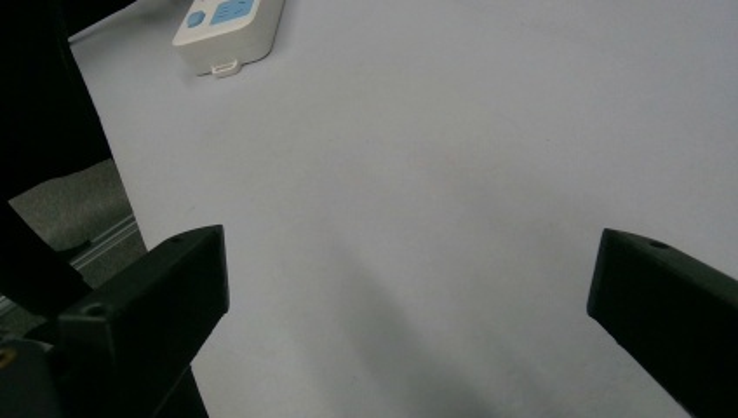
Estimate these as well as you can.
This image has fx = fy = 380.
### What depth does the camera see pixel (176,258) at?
It's 73 millimetres away.

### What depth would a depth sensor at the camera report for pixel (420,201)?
Roughly 174 millimetres.

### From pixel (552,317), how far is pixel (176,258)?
Estimated: 120 millimetres.

